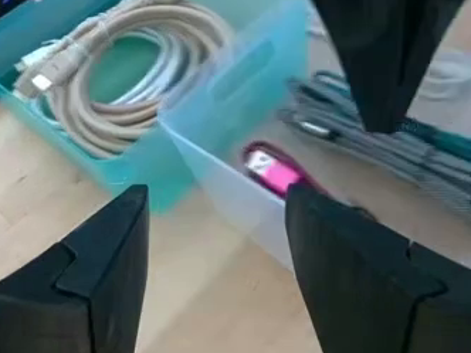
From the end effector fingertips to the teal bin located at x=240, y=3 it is 27.6 cm.
